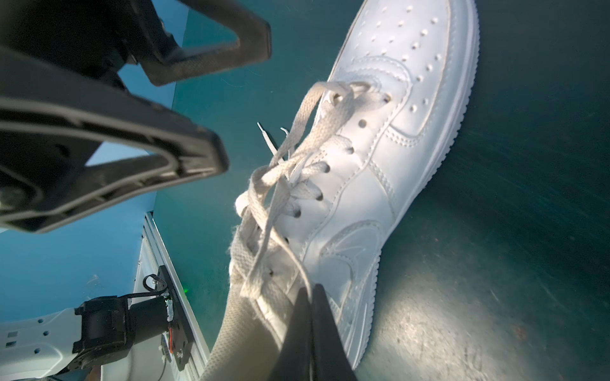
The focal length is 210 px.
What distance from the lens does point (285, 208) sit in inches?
3.55

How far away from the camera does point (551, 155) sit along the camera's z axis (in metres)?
0.109

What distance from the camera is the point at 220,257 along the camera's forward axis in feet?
1.069

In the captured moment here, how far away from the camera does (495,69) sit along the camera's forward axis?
0.413ft

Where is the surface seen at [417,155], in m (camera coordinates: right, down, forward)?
(0.055, -0.009, 0.105)

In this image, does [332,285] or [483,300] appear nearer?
[332,285]

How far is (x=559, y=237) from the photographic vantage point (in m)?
0.105

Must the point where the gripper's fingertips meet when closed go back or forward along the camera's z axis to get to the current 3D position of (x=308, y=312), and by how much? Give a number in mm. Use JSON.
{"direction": "back", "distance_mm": 19}

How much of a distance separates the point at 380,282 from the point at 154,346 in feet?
1.973

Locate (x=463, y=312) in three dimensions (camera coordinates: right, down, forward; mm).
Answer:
(94, 78, 128)

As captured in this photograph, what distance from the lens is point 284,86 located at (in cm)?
25.0

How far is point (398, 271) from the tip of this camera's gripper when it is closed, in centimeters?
9.1

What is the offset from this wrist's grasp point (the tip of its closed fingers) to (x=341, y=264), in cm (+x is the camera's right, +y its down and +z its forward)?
(1.7, -1.2, 0.3)

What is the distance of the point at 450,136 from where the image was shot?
0.126 m

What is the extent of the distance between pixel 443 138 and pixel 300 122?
79 millimetres

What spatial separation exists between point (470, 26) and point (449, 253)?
12.1 centimetres

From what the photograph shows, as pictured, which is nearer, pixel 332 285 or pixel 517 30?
pixel 332 285

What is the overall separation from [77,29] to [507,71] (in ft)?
0.694

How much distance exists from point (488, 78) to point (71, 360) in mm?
565

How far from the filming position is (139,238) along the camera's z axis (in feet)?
2.144

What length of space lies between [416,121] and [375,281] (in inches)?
4.56

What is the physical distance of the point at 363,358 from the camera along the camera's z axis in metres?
0.167

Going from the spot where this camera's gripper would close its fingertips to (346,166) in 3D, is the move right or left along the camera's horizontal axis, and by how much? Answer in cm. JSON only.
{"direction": "right", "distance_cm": 1.9}

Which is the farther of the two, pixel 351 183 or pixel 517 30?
pixel 517 30

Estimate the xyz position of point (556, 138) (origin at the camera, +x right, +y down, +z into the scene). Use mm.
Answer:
(127, -16, 108)

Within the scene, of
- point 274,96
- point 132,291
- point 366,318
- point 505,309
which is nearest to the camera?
point 505,309

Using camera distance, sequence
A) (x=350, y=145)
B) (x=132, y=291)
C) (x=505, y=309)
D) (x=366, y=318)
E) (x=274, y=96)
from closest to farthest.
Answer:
(x=350, y=145) → (x=505, y=309) → (x=366, y=318) → (x=274, y=96) → (x=132, y=291)
